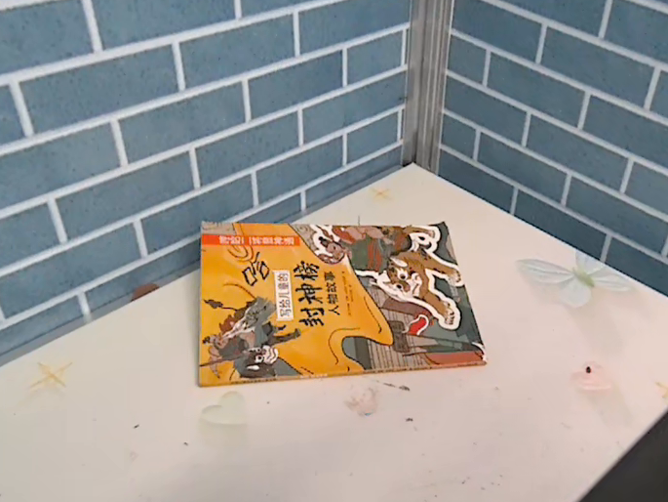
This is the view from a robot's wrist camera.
lens-to-surface at [92, 385] distance:
508 mm
the surface at [614, 380] range from camera:
503 mm
the surface at [12, 242] z distance from camera:
540 mm
depth at the surface at [171, 28]:
568 mm
estimated 3D distance, the surface at [614, 380] to the surface at [171, 28]:
435 mm
estimated depth of the surface at [573, 147]:
670 mm
more distant of the surface at [171, 295] / the surface at [559, 139]:
the surface at [559, 139]
